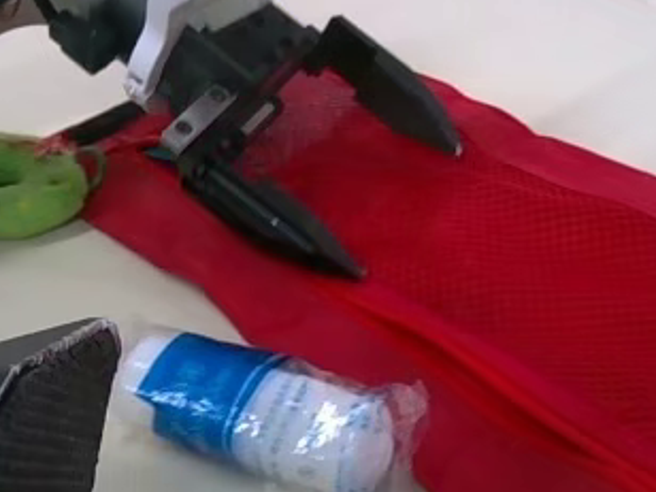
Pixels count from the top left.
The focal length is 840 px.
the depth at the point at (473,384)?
~26 cm.
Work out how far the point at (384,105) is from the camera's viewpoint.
~36 cm.
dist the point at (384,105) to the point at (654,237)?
~12 cm.
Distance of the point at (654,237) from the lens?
~30 cm.
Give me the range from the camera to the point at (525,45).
~47 cm.
